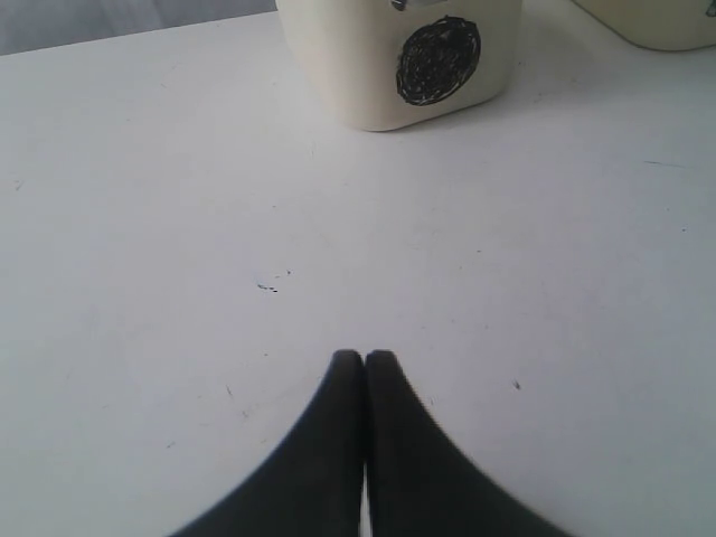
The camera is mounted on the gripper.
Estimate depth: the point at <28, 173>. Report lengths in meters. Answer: 0.434 meters
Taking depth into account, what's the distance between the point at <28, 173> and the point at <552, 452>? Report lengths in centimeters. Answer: 41.9 centimeters
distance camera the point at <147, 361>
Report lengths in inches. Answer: 11.1 inches
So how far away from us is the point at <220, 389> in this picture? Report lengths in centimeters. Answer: 26.3 centimeters
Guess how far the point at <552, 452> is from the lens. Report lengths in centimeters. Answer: 22.4 centimeters
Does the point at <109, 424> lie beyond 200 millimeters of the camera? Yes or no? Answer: yes
